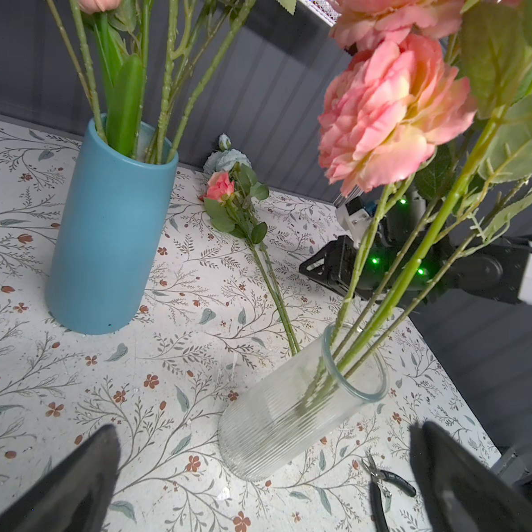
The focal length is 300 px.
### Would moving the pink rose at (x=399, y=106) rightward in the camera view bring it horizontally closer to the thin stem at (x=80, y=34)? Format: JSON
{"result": "no"}

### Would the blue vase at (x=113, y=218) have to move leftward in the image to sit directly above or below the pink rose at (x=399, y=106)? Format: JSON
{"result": "no"}

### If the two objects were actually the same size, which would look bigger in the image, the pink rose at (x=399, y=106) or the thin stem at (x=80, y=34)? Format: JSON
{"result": "the pink rose"}

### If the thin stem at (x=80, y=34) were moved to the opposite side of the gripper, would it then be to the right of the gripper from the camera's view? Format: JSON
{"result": "yes"}

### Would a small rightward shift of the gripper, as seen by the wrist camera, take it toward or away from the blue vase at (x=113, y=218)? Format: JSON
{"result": "away from"}

